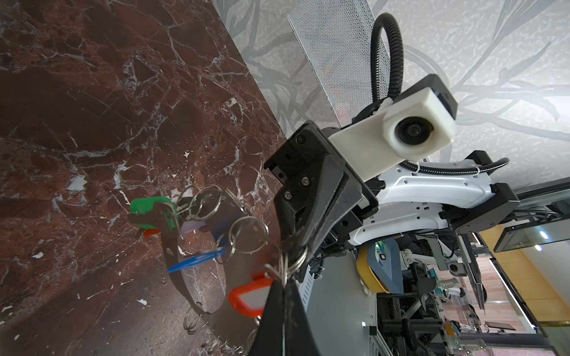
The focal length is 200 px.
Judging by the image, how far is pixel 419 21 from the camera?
1.768 ft

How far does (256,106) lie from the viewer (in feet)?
2.094

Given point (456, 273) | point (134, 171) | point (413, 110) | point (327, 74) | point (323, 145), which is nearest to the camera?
point (413, 110)

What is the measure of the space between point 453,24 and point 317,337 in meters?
0.821

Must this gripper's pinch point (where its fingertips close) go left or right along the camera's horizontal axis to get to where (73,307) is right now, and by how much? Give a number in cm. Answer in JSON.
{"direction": "left", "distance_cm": 21.9}

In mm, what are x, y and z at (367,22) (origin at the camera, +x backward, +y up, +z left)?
(-554, 399, -231)

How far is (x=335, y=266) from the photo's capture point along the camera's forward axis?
697 mm

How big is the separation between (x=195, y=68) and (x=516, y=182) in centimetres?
96.8

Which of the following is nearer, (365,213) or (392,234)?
(365,213)

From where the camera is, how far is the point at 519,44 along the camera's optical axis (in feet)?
1.627

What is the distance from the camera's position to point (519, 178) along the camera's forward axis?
607 millimetres

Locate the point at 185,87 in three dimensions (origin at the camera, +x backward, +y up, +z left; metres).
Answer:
(-0.428, 0.179, 0.212)

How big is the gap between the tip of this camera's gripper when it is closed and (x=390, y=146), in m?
0.113

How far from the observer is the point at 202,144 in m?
0.414

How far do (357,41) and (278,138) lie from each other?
0.357 meters

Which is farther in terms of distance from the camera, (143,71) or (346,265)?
(346,265)

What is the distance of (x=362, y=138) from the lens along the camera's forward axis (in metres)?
0.162

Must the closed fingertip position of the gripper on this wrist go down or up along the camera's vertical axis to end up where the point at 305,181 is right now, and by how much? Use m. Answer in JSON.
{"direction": "up", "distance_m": 0.047}

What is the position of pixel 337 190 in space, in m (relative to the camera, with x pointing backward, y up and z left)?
(-0.151, -0.010, -0.040)

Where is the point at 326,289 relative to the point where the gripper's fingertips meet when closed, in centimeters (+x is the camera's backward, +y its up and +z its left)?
(-50.9, -26.5, -12.9)

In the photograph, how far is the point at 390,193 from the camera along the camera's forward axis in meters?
0.304

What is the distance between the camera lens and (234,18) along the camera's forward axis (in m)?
0.689

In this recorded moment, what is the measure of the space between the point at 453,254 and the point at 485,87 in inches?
23.00

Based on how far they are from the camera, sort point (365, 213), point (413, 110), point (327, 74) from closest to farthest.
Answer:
point (413, 110)
point (365, 213)
point (327, 74)

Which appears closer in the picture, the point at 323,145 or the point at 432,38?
the point at 323,145

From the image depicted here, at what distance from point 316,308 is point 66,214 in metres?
0.537

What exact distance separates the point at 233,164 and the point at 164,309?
282 millimetres
